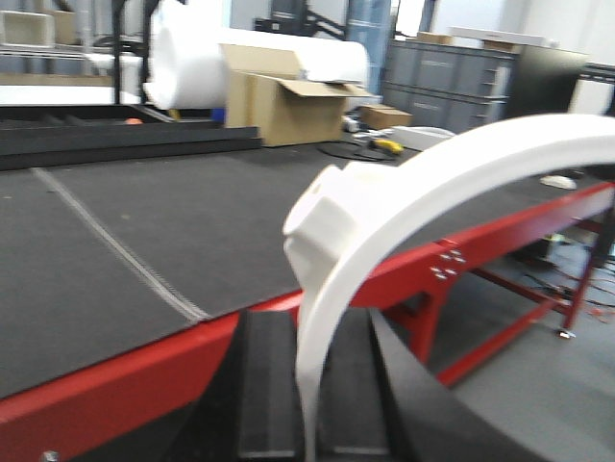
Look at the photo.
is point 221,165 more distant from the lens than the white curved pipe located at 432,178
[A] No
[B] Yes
B
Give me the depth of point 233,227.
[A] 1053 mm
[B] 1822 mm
A
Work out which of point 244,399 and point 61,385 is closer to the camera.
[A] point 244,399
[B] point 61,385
A
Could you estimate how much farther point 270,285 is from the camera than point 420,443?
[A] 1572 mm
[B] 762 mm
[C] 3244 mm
B
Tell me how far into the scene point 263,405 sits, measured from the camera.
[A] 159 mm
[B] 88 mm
B
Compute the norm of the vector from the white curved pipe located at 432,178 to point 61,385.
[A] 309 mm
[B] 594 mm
B
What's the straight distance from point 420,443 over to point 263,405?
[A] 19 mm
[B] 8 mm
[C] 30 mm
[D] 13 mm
C
